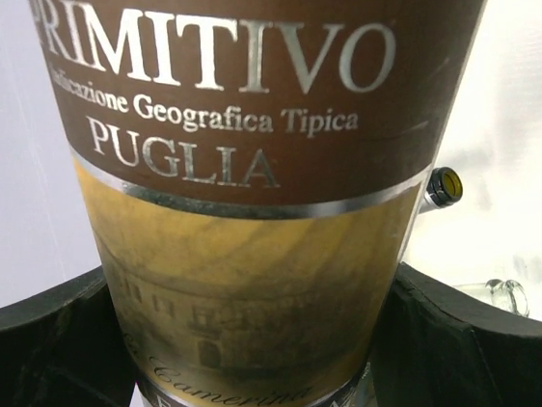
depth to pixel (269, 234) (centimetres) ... 6.3
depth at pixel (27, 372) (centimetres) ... 6.9
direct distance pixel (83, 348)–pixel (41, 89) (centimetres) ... 54.5
